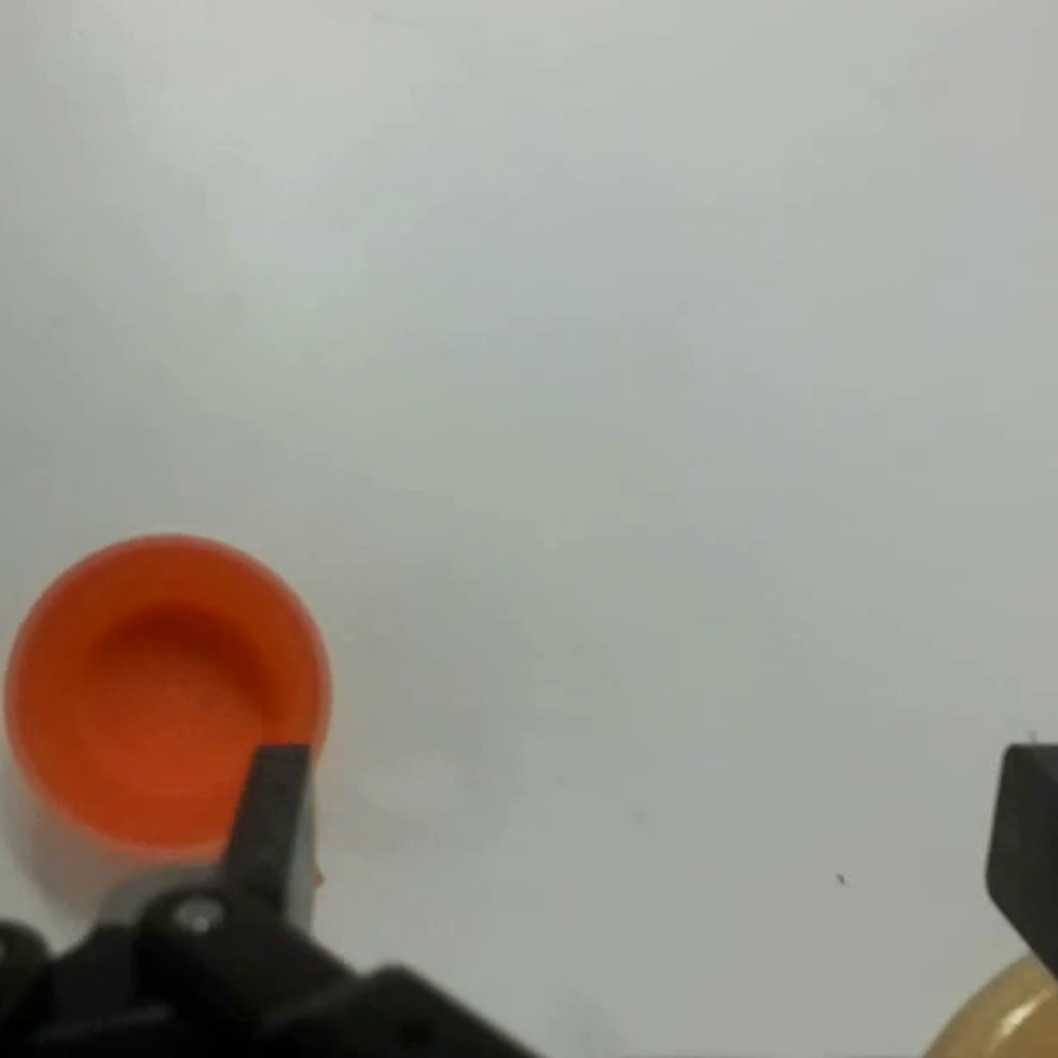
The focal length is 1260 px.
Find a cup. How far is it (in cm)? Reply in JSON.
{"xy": [169, 688], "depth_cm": 26.2}
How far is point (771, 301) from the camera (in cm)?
29.7
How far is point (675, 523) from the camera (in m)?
0.291
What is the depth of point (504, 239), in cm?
28.7
